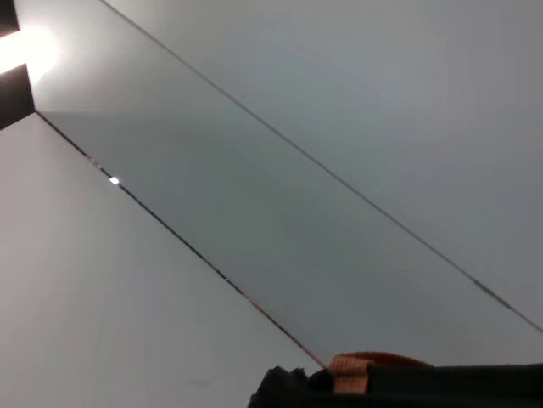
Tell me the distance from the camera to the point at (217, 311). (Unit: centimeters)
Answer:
~90 cm
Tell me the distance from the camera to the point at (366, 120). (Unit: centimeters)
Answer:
~54 cm
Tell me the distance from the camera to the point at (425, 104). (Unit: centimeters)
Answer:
~49 cm
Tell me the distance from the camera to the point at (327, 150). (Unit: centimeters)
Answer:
~60 cm
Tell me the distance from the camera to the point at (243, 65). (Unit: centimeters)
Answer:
~62 cm
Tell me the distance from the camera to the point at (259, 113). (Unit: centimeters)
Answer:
~64 cm
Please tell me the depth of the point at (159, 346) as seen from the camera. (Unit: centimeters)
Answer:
~85 cm
